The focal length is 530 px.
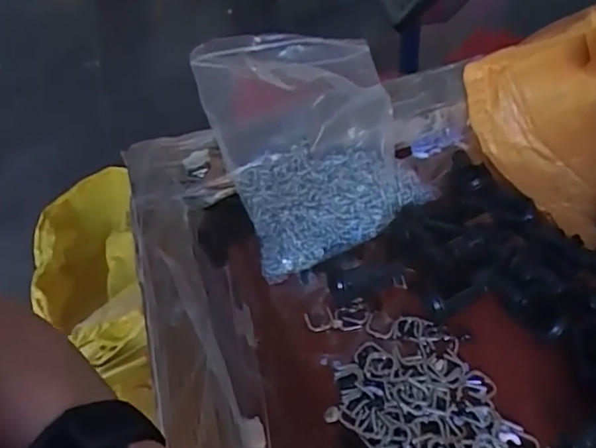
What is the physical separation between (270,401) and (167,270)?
130mm

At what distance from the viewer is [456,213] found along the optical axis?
0.387 m

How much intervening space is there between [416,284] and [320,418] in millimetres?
118

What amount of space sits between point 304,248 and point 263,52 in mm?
234

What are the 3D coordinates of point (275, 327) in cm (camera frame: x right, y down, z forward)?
(-1.5, 7.2, 36.9)

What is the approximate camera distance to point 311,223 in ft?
1.316

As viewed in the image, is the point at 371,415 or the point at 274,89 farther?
the point at 274,89

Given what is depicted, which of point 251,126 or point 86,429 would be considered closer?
point 86,429

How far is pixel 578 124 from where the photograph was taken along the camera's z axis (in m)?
0.474

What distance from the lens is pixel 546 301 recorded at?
0.337m

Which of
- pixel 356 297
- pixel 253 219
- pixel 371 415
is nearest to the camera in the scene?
pixel 371 415

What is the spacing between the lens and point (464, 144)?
18.61 inches

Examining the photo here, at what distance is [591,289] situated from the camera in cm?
32.6

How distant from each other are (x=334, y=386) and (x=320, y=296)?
0.069m

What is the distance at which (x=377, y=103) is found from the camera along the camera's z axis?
44.5 cm

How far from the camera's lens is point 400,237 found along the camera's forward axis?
15.30 inches

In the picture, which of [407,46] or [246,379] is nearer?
[246,379]

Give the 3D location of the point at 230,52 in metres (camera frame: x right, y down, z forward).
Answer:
(-0.064, -0.163, 0.503)

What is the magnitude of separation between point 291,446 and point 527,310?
17.1cm

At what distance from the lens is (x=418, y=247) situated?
38.0 cm

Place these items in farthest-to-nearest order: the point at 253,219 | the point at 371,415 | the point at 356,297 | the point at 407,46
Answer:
1. the point at 407,46
2. the point at 253,219
3. the point at 356,297
4. the point at 371,415

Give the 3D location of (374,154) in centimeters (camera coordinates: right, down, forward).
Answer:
(6.3, -5.8, 44.1)

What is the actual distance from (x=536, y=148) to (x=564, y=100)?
65 millimetres
